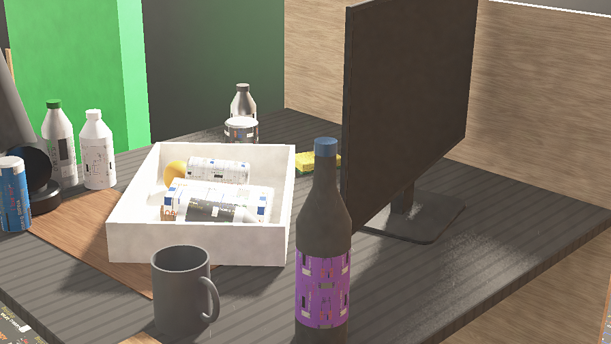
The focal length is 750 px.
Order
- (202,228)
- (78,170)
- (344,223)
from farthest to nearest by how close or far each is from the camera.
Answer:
(78,170), (202,228), (344,223)

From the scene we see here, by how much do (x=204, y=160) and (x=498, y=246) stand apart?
0.58 metres

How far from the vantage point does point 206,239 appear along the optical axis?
1.25m

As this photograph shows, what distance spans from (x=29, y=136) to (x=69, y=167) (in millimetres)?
163

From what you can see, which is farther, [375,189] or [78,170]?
[78,170]

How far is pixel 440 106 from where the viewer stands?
1.48m

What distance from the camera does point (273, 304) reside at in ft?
3.80

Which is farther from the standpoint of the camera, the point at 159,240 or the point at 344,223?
the point at 159,240

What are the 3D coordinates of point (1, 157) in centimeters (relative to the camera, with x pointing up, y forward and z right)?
(2.7, 139.7, -57.1)

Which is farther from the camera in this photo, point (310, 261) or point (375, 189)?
point (375, 189)

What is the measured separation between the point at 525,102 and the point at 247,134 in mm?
598

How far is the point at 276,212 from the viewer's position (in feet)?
4.78

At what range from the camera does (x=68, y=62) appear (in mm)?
2793

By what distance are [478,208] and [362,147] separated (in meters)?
0.42

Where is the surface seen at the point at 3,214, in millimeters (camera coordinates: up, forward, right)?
(-77, 1351, -548)

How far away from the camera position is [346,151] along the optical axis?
1.14 m

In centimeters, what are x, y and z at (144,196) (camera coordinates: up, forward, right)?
(-4.8, 147.5, -31.8)

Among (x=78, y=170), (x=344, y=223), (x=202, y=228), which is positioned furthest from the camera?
(x=78, y=170)

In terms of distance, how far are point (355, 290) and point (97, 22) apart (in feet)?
5.69

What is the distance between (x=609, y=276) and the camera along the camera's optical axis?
1.54m

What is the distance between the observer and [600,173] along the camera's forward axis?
58.95 inches

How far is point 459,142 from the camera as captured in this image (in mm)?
1725

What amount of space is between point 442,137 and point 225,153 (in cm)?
46.3
